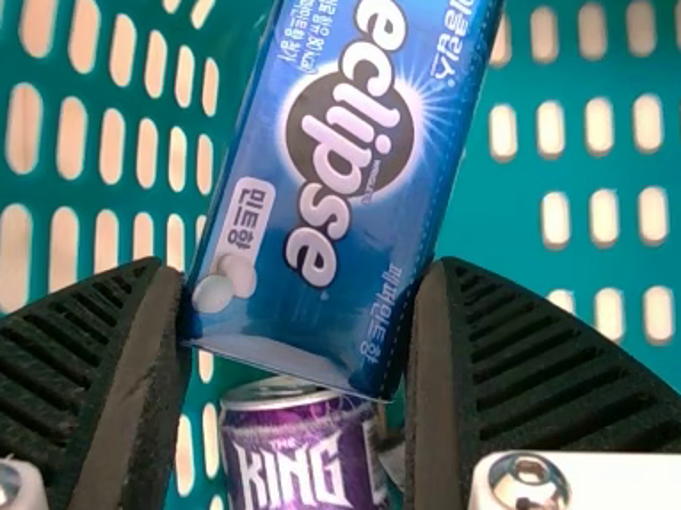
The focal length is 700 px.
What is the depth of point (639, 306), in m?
0.263
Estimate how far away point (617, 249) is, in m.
0.265
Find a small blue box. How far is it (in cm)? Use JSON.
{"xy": [358, 103], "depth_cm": 11.8}
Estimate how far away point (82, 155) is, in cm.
19.2
